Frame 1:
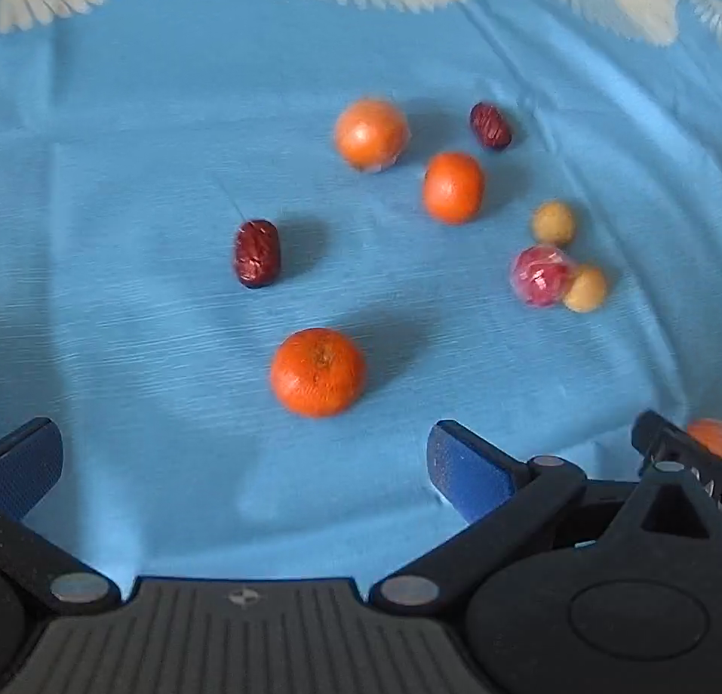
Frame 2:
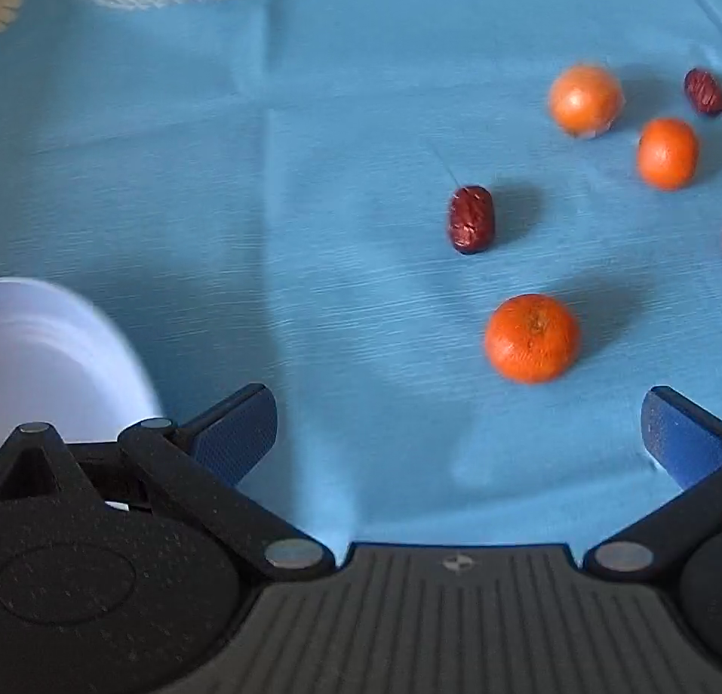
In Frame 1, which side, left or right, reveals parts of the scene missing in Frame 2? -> right
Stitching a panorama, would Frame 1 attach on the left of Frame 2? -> no
